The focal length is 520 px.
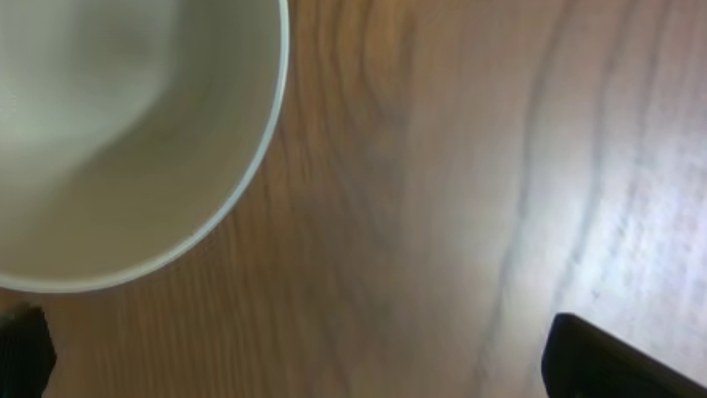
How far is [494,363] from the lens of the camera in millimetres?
250

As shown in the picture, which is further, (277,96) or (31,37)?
(31,37)

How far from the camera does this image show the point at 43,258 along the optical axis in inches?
6.73

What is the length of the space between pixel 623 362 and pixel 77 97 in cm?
21.5

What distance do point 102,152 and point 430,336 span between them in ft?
0.556

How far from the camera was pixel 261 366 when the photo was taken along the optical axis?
249mm

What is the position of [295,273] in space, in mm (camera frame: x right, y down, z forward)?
(-27, 33, 235)

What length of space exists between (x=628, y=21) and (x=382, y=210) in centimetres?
12.0

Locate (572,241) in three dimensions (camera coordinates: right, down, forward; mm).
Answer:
(92, 17, 233)

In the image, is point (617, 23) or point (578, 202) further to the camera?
point (578, 202)

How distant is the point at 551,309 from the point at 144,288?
0.185 metres

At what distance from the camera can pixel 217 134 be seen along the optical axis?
0.636ft

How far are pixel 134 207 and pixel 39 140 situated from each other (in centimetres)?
6.1

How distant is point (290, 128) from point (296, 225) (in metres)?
0.043

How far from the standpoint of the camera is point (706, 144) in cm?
22.1

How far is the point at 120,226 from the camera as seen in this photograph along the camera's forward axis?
184 millimetres

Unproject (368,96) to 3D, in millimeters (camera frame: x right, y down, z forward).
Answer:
(6, -42, 213)

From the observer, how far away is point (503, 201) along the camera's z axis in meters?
0.227

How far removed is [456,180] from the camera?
0.224m

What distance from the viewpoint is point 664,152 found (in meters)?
0.222

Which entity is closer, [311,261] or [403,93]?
[403,93]
